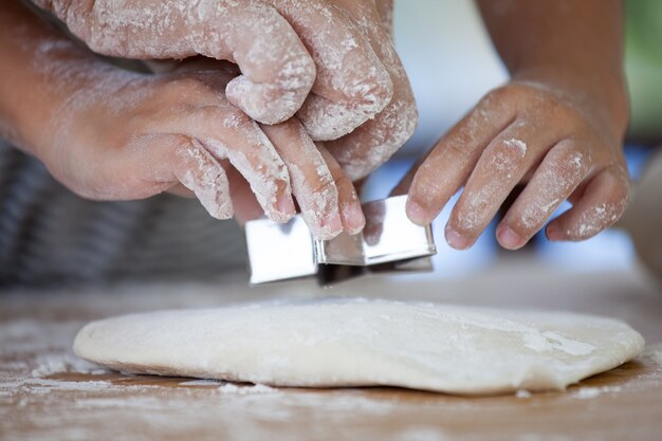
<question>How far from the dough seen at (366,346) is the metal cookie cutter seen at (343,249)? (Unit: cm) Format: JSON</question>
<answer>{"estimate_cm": 7.0}</answer>
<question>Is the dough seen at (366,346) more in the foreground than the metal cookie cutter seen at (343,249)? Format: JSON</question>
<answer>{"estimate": true}</answer>
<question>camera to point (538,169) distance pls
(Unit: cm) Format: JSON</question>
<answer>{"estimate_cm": 45.8}</answer>
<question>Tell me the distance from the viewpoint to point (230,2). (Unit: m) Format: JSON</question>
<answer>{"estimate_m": 0.402}</answer>
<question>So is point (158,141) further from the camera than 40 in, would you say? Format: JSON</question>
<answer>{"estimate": false}</answer>
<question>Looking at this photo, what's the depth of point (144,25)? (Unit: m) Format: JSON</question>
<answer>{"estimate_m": 0.424}</answer>
